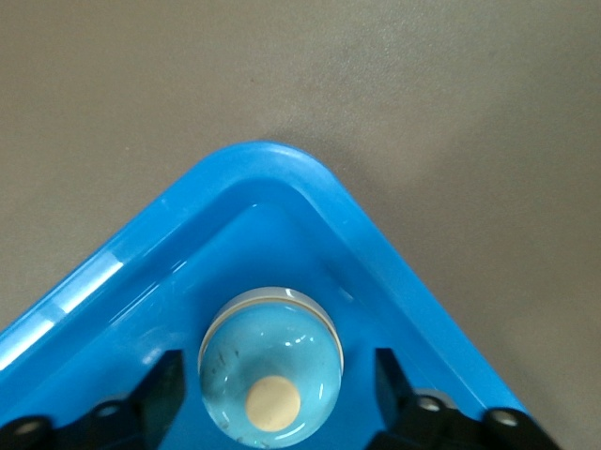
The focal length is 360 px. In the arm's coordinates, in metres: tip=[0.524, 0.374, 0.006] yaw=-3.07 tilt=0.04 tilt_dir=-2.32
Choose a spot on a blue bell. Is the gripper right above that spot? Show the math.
Blue bell: at (271, 364)
Going straight down, the gripper lands at: (278, 358)
Offset right in the image: about -0.002 m
Offset up in the image: about 0.011 m
Image right, in the arm's axes = (cos(yaw), sin(yaw)) = (cos(-3.07), sin(-3.07)) = (-0.997, -0.072)
Image up, in the arm's axes = (-sin(yaw), cos(yaw)) = (0.072, -0.997)
Move = offset right * image right + offset up * image up = -0.002 * (-0.997, -0.072) + 0.011 * (0.072, -0.997) = (0.003, -0.011) m
Goal = tip + move = (0.524, 0.374) + (0.003, -0.011) = (0.527, 0.363) m
Length of the move = sqrt(0.003^2 + (-0.011)^2) = 0.011 m
Lined up (within 0.02 m)? 0.011 < 0.02, so yes
